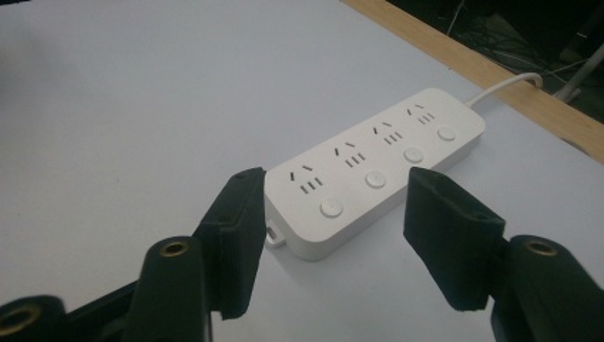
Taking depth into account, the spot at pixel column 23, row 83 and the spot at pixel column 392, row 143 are 0.364 meters apart.
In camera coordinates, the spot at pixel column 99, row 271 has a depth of 0.206 meters.
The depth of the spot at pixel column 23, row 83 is 0.310 meters.
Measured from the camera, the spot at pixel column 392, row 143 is 0.248 meters away.
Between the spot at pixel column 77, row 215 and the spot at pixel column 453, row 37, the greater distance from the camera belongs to the spot at pixel column 453, row 37.
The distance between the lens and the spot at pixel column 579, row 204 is 0.264 meters.
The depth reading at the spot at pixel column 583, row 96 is 1.488 meters.
